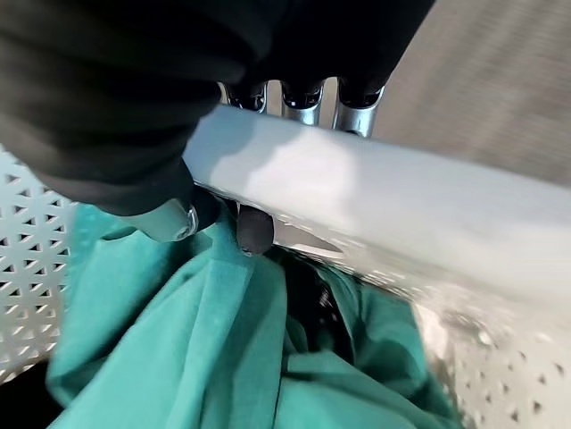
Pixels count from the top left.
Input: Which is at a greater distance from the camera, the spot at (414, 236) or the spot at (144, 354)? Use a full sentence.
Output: Of the spot at (414, 236) and the spot at (144, 354), the one sitting further away is the spot at (144, 354).
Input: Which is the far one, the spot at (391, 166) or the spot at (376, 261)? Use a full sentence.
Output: Of the spot at (391, 166) and the spot at (376, 261), the camera is farther from the spot at (376, 261).
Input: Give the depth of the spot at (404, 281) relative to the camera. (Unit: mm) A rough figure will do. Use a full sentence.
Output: The depth of the spot at (404, 281) is 108 mm.
